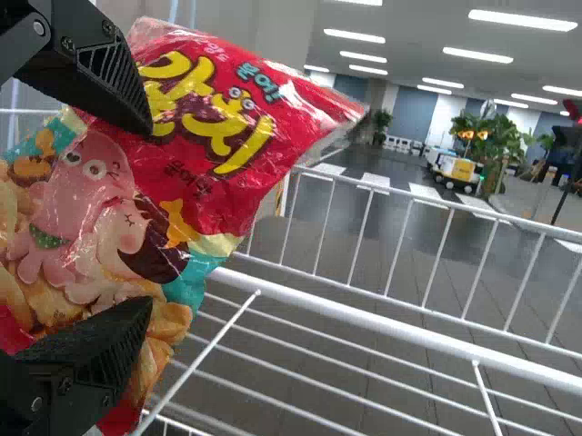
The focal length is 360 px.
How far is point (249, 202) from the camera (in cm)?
19.1
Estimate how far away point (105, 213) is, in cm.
17.5
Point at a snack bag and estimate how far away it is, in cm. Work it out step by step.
Location: (115, 215)
Opposite edges: (42, 130), (221, 262)
Size in pixels = √((221 - 42)² + (262 - 130)²) = 222 px
True size ≈ 11.7 cm
Depth = focal length × true size / size in pixels = 360 × 11.7 / 222 = 19.0 cm
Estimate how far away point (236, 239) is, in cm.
19.4
